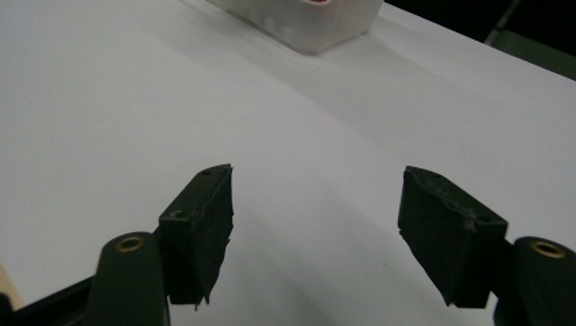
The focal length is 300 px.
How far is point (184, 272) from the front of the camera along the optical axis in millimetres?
68

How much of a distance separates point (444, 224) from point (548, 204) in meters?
0.186

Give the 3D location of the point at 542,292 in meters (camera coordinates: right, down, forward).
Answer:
(0.044, 0.022, 0.051)

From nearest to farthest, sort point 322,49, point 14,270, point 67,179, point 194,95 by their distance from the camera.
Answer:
point 14,270 < point 67,179 < point 194,95 < point 322,49

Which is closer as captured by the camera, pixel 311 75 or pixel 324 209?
pixel 324 209

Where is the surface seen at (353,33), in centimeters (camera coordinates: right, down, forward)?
(7.4, -14.5, 32.6)

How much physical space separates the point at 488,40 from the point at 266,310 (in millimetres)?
1688

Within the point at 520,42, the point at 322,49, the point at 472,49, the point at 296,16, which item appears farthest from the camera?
the point at 520,42

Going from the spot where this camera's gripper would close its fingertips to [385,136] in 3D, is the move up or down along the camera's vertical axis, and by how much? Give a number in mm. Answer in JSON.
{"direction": "up", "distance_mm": 29}

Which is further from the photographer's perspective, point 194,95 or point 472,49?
point 472,49

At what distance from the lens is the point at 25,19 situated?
264mm

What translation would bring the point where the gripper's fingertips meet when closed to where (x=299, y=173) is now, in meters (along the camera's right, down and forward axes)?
(-0.001, -0.002, 0.075)

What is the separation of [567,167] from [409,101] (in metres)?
0.128

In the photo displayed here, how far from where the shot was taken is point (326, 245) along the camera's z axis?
15.7cm

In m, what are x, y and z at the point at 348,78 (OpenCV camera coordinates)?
(0.057, -0.079, 0.272)

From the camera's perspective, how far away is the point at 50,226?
0.143 metres

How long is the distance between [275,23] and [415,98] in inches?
5.81

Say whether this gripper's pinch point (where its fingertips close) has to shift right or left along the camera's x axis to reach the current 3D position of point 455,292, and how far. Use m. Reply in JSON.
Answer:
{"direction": "right", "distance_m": 0.031}

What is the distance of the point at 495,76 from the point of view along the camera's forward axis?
0.318 meters

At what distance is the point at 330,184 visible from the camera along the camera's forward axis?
0.185 m

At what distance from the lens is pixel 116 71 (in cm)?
23.3

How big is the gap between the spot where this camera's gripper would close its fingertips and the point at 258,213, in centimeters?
6.0

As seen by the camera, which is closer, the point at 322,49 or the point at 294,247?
the point at 294,247

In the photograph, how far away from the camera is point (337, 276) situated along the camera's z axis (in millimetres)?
146

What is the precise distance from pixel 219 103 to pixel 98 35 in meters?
0.144

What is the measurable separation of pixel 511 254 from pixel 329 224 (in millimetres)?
106

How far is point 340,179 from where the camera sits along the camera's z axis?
0.617 ft
